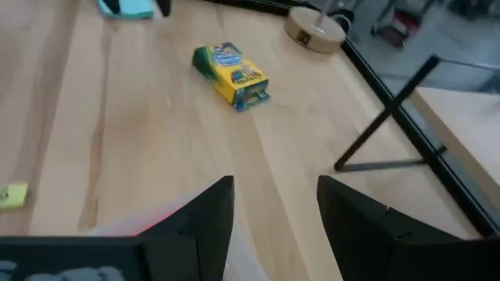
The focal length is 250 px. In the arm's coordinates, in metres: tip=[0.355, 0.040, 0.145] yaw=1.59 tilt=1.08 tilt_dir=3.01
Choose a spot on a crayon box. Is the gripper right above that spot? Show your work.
Crayon box: pixel (233, 74)
Where the gripper would land: (214, 271)
Gap right in the image ≈ -0.003 m
Gap up in the image ≈ 0.250 m
Image right, in the arm's axes = (cos(yaw), sin(yaw)) = (cos(1.59), sin(1.59)) = (-0.019, 1.000)
Image up, in the arm's axes = (-sin(yaw), cos(yaw)) = (-1.000, -0.019)
Move = gap right × image right + gap up × image up = -0.003 × (-0.019, 1.000) + 0.250 × (-1.000, -0.019) = (-0.250, -0.008) m
Target = tip + move = (0.355, 0.040) + (-0.250, -0.008) = (0.105, 0.032) m
Length of the move = √((-0.250)² + (-0.008)²) = 0.250 m
Lined up (within 0.02 m)? 0.250 ≥ 0.02, so no
